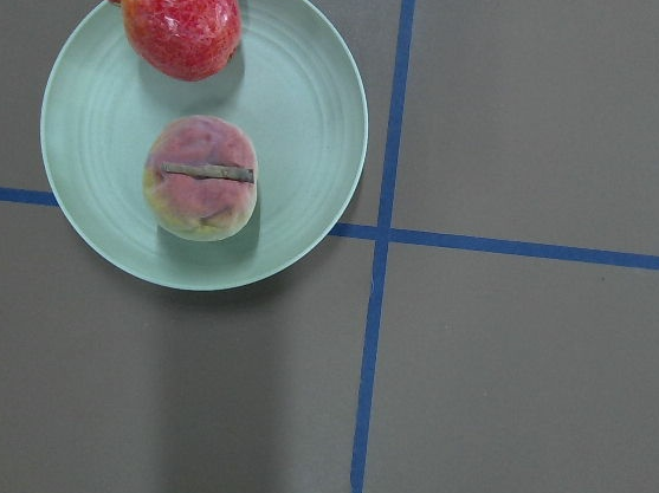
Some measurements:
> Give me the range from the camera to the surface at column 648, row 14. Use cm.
41.0 cm
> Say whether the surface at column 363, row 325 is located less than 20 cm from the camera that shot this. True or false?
False
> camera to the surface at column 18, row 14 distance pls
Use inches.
16.2 in
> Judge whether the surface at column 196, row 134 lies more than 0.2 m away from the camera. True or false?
True
